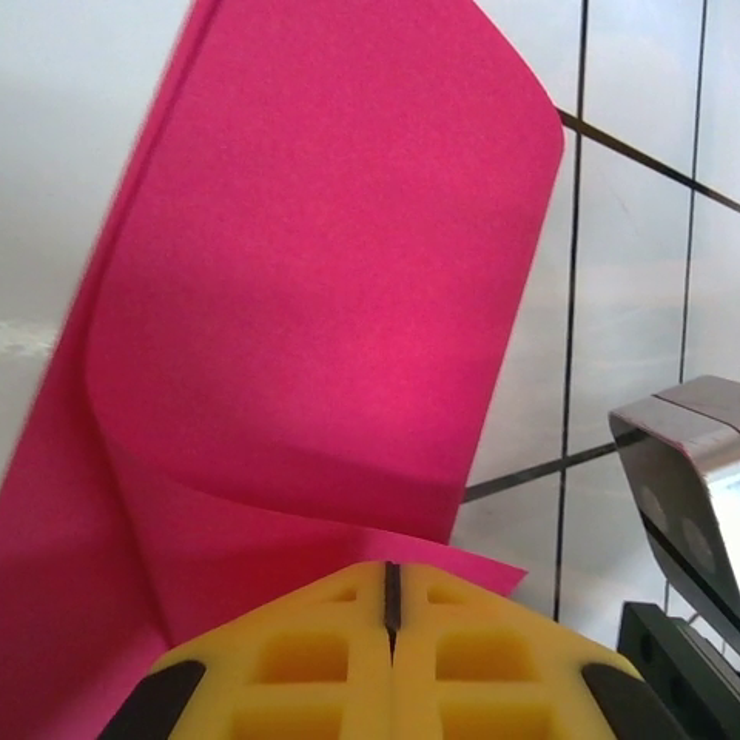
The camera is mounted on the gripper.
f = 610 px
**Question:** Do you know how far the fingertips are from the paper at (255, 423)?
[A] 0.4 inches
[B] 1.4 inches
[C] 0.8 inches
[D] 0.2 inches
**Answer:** B

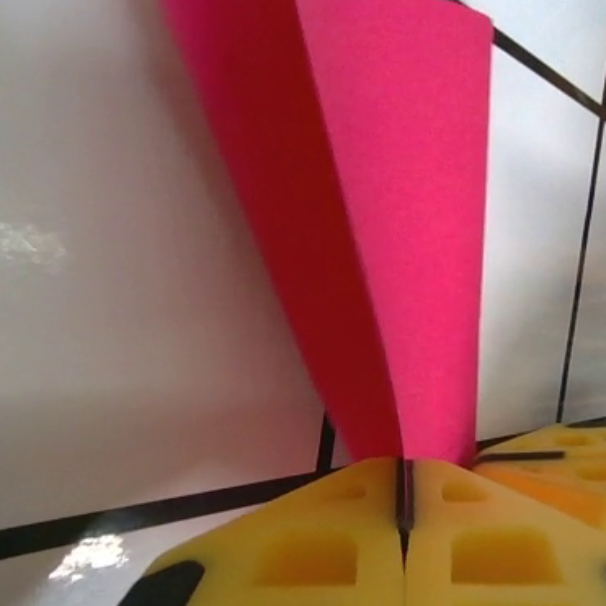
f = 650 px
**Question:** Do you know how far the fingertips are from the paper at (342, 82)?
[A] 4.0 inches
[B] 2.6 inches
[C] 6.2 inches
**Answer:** B

